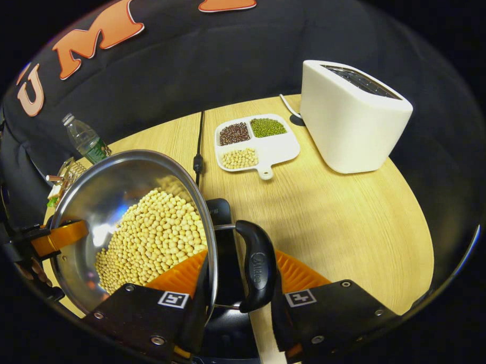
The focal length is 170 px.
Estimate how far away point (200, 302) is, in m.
0.06
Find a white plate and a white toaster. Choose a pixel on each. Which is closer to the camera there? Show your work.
White plate: at (277, 148), depth ≈ 28.3 cm
White toaster: at (354, 111), depth ≈ 14.3 cm
Depths: 14.3 < 28.3
Closer to the camera: white toaster
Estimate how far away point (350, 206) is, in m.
0.20
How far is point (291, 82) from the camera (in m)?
0.42
